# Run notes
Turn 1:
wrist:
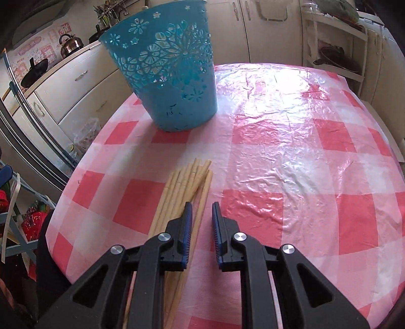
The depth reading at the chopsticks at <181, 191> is 0.146 metres.
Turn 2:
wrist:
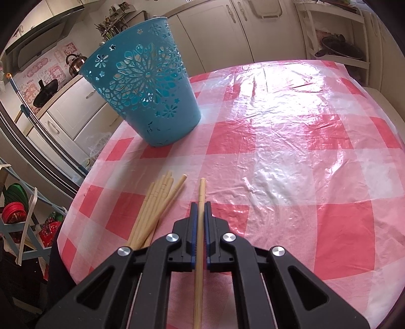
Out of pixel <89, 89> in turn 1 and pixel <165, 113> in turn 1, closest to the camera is pixel <165, 113> in turn 1.
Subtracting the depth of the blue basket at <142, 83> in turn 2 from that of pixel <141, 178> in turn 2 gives 0.055 metres.
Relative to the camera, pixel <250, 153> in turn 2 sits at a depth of 0.151 metres.
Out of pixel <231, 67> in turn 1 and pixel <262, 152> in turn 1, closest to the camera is pixel <262, 152> in turn 1.
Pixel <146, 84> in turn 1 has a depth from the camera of 0.141 metres.
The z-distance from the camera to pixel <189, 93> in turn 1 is 0.160 metres.
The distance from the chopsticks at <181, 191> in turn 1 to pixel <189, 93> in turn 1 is 0.108 metres.
